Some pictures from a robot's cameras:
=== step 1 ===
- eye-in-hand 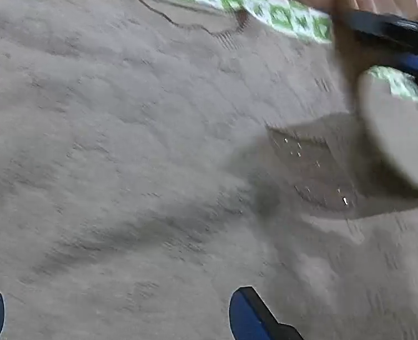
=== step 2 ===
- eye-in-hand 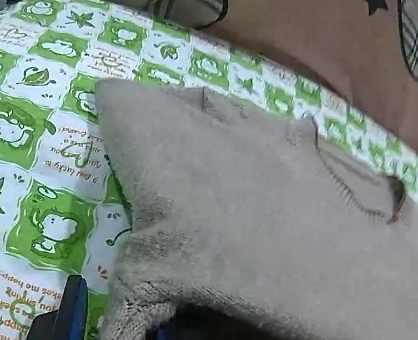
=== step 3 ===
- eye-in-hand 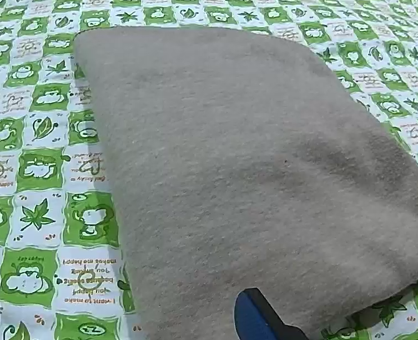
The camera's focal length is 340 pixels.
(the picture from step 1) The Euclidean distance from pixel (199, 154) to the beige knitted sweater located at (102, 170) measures 3 in.
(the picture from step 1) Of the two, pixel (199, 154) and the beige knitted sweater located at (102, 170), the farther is pixel (199, 154).
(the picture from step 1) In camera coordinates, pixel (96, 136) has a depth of 9 in.
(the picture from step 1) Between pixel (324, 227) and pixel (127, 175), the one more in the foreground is pixel (127, 175).
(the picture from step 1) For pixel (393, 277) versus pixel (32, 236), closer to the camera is pixel (32, 236).
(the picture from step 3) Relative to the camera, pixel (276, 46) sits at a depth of 13 in.
